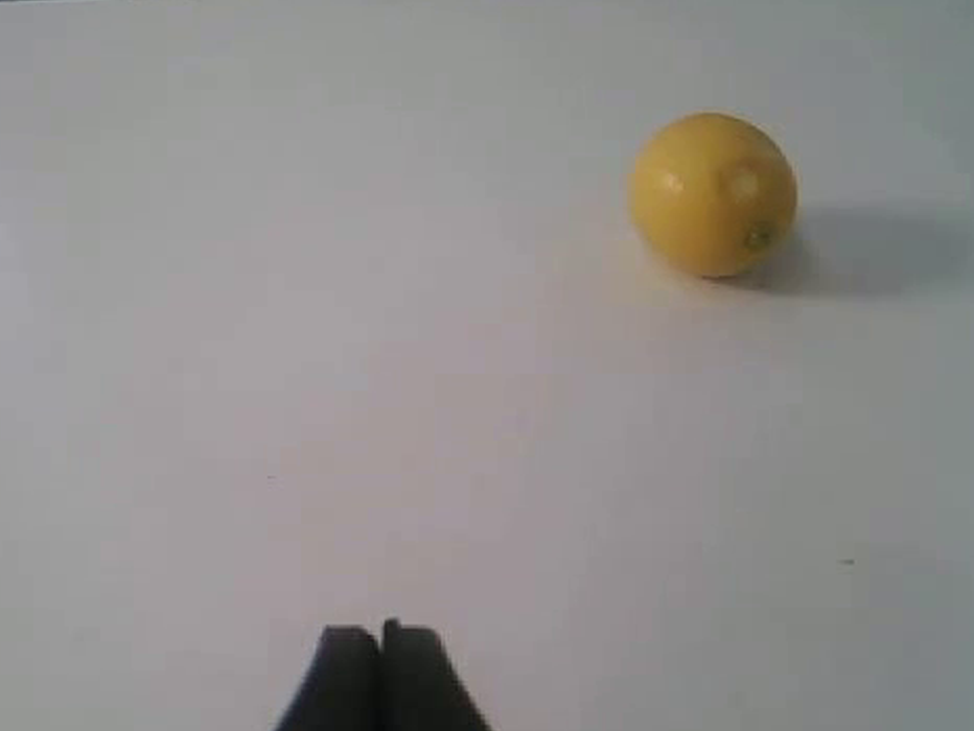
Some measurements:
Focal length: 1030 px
the lemon, width
Answer:
6.3 centimeters.
i need the depth for the lemon
Answer:
37.3 centimeters.
